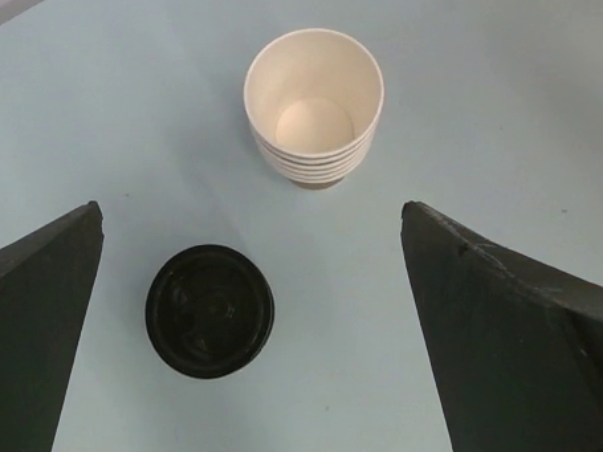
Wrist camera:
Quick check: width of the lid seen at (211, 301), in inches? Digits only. 3.5
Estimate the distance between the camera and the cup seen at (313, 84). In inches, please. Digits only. 15.6
